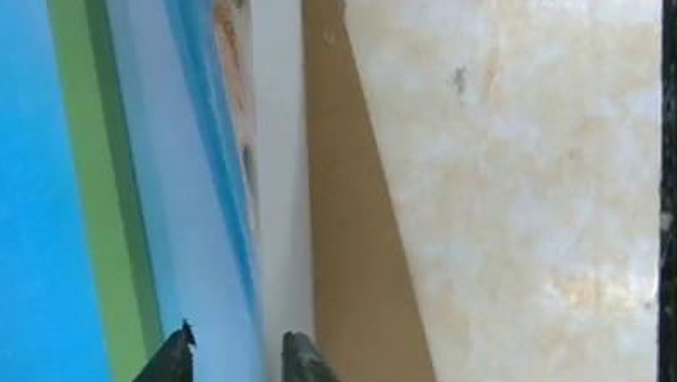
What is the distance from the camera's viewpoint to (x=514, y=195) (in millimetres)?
327

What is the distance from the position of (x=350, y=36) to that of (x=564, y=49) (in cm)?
9.0

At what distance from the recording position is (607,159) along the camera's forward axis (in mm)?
321

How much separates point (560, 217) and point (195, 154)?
0.544 ft

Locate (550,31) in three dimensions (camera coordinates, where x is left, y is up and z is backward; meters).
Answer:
(-0.086, 0.065, -0.329)

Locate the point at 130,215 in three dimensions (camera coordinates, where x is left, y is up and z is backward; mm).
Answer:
(99, -12, -342)

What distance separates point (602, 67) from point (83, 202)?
23.3 centimetres

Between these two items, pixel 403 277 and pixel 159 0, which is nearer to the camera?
pixel 403 277

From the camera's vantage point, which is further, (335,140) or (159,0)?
(159,0)

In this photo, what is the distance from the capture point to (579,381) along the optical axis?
31.6 centimetres

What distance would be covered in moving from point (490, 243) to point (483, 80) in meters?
0.07

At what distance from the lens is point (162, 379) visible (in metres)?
0.11

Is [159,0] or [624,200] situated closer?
[624,200]

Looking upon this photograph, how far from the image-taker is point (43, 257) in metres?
0.36

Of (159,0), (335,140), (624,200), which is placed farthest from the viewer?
(159,0)

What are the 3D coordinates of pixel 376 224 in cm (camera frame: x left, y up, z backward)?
(-1.5, -1.5, -33.5)

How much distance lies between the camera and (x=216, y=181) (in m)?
0.35

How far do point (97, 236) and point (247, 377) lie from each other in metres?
0.10

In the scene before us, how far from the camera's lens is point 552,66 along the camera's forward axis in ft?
1.08

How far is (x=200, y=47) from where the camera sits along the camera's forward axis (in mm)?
357

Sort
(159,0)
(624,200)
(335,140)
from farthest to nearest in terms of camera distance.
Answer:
(159,0), (335,140), (624,200)

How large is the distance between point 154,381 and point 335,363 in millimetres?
228

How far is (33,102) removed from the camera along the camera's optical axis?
0.37 meters
